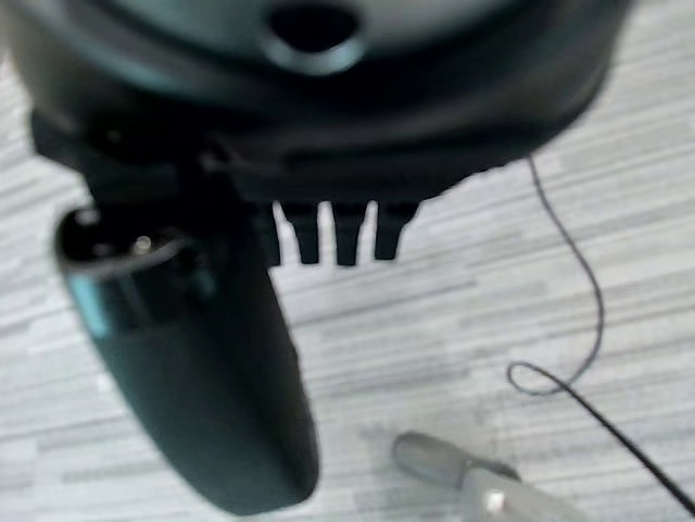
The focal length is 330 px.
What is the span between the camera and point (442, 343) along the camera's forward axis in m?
0.650

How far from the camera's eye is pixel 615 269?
62.0 centimetres

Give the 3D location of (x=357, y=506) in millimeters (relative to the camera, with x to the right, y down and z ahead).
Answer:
(20, 427, 599)

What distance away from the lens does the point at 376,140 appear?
5.4cm

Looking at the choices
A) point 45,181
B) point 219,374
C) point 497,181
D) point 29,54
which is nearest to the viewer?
point 29,54

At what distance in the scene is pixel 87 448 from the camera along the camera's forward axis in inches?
31.08

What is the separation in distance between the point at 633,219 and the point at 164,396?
828 mm

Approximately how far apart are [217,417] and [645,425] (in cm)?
75.1

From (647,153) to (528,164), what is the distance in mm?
222

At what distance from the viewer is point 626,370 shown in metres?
0.577

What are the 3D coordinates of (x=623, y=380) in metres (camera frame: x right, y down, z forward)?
(0.486, 0.189, 0.574)

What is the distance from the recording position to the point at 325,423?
0.653 m

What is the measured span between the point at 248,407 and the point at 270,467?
2.5 cm

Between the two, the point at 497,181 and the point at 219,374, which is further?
the point at 497,181

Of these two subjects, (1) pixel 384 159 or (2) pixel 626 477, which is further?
(2) pixel 626 477

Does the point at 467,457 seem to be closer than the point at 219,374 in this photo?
No

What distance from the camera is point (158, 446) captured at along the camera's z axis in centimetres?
7.8

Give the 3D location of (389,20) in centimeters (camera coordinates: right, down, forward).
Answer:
(0.5, -3.2, 4.2)

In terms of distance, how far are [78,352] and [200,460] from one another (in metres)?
1.046

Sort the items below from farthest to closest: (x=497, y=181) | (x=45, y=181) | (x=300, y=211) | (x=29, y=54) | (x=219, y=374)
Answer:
1. (x=45, y=181)
2. (x=497, y=181)
3. (x=300, y=211)
4. (x=219, y=374)
5. (x=29, y=54)

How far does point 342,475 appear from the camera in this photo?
62.1 cm

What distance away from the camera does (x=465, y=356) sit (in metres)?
0.637

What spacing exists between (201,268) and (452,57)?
0.055 metres
